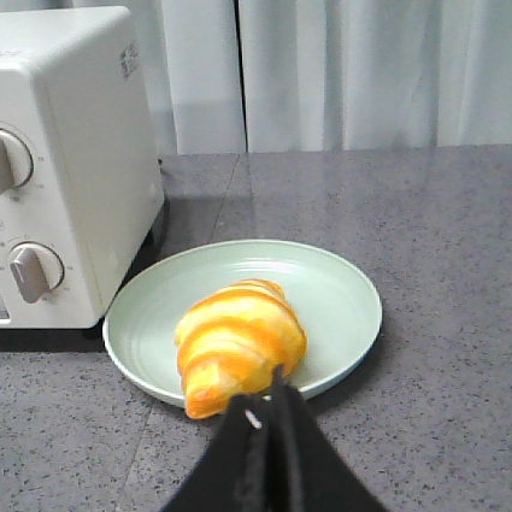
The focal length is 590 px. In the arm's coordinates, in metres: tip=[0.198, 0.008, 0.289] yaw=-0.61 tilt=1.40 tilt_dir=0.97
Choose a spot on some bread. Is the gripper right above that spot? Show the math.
Bread: pixel (234, 340)
Spot straight below the gripper: below the image
Gap right in the image ≈ -0.026 m
Gap up in the image ≈ 0.191 m
Image right, in the arm's axes = (cos(yaw), sin(yaw)) = (cos(-0.61), sin(-0.61)) = (0.820, -0.573)
Image up, in the arm's axes = (-sin(yaw), cos(yaw)) = (0.573, 0.820)
Move = gap right × image right + gap up × image up = -0.026 × (0.820, -0.573) + 0.191 × (0.573, 0.820) = (0.088, 0.172) m
Goal = tip + move = (0.198, 0.008) + (0.088, 0.172) = (0.286, 0.180) m
Distance to move = √(0.088² + 0.172²) = 0.193 m
Lined up (within 0.02 m)? 0.193 ≥ 0.02, so no
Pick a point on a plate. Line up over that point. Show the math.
Plate: pixel (337, 289)
Spot straight below the gripper: below the image
Gap right in the image ≈ 0.046 m
Gap up in the image ≈ 0.306 m
Image right, in the arm's axes = (cos(yaw), sin(yaw)) = (cos(-0.61), sin(-0.61)) = (0.820, -0.573)
Image up, in the arm's axes = (-sin(yaw), cos(yaw)) = (0.573, 0.820)
Move = gap right × image right + gap up × image up = 0.046 × (0.820, -0.573) + 0.306 × (0.573, 0.820) = (0.213, 0.225) m
Goal = tip + move = (0.198, 0.008) + (0.213, 0.225) = (0.411, 0.233) m
Distance to move = √(0.213² + 0.225²) = 0.310 m
Lined up to begin with (within 0.02 m)? 0.310 ≥ 0.02, so no
